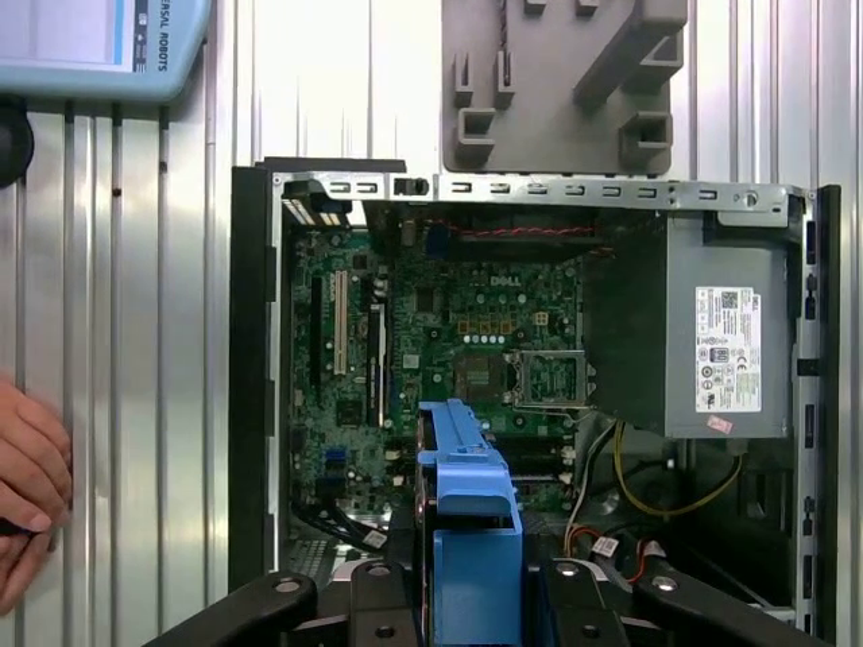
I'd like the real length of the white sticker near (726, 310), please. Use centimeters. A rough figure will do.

8 cm

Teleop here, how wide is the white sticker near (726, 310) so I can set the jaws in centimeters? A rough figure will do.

4 cm

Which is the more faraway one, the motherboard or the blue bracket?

The motherboard

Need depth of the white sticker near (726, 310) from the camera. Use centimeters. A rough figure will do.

33 cm

